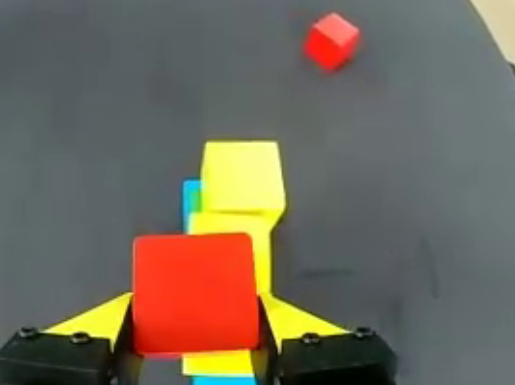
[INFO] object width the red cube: 0.033m
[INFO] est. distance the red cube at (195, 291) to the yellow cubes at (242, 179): 0.063m
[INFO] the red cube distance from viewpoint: 0.100m
